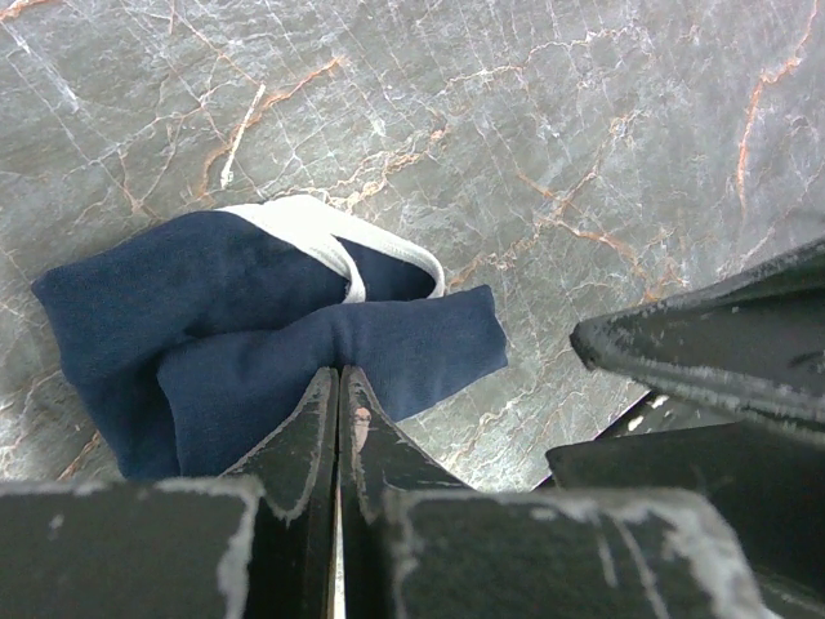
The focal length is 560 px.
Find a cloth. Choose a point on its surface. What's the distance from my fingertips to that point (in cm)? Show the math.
Where the fingertips would meet: pixel (339, 381), depth ≈ 14.9 cm
Cloth: pixel (259, 293), depth ≈ 15.7 cm
Forward = object depth − fingertip depth = 15.7 − 14.9 = 0.8 cm
Right of the fingertips ≈ -2.2 cm
Down from the fingertips ≈ -2.4 cm
Straight-line distance = √(forward² + right² + down²) = √(0.8² + (-2.2)² + (-2.4)²) = 3.4 cm
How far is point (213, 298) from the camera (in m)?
0.148
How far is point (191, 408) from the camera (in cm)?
13.8
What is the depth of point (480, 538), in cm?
3.2
